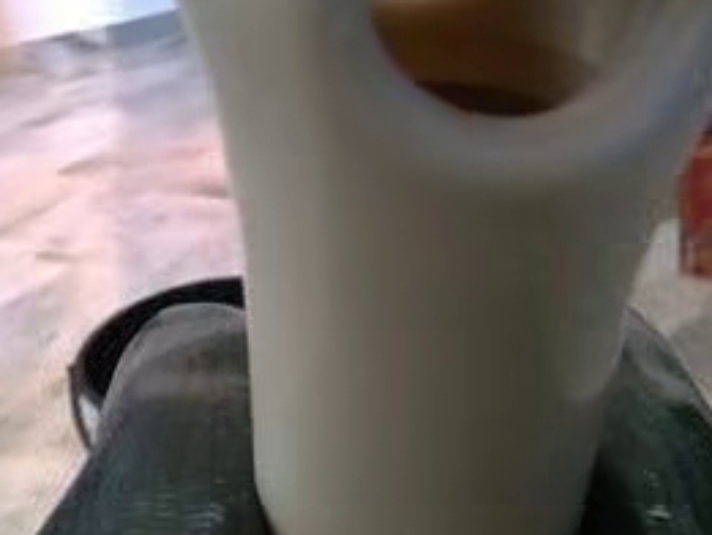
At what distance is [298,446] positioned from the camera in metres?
0.06

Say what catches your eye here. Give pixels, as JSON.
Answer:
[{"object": "cream brush handle", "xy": [437, 315]}]

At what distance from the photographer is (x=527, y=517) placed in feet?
0.20

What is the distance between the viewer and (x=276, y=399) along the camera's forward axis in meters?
0.06

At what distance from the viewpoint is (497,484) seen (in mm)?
61

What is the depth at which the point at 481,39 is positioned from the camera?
0.07m

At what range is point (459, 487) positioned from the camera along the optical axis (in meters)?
0.06

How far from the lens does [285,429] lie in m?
0.06
